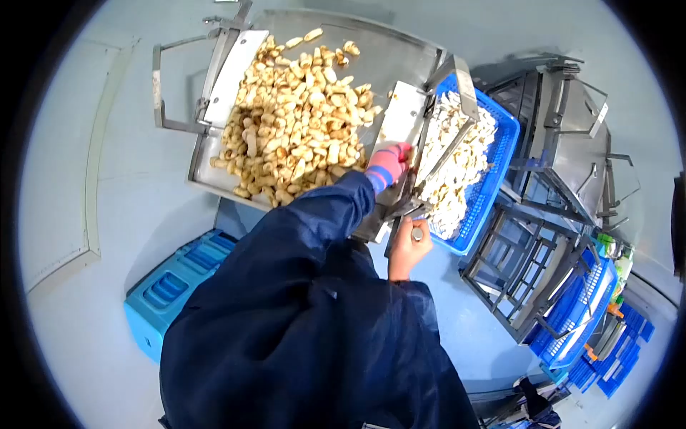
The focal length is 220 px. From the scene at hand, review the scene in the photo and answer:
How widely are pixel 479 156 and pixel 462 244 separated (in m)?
0.338

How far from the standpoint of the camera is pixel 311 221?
32.8 centimetres

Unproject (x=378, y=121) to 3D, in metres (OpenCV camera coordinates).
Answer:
(0.057, -0.259, 0.489)

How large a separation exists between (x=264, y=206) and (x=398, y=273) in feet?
1.151

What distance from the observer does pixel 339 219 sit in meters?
0.360

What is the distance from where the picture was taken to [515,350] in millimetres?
1671

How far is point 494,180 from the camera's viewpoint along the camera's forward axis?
68.9cm

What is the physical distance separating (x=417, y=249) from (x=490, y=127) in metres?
0.699

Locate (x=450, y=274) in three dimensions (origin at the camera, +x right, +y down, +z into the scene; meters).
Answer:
(0.670, 0.325, 1.410)

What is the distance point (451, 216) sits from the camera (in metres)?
0.763

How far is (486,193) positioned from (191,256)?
4.377 feet

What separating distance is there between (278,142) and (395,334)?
1.394 feet

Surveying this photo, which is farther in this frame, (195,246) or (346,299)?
(195,246)

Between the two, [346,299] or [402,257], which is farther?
[402,257]

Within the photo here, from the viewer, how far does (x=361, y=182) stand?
0.369 metres

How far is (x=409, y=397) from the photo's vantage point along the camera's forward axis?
0.528 feet

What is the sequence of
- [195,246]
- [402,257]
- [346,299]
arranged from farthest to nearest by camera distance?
[195,246] → [402,257] → [346,299]

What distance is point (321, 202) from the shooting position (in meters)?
0.361

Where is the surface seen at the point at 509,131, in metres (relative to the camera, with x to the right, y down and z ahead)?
(0.634, -0.390, 0.670)

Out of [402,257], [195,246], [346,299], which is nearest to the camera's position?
[346,299]

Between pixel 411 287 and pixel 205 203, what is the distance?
3.990 feet

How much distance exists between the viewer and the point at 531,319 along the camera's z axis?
696 millimetres

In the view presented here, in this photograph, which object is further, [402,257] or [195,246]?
[195,246]
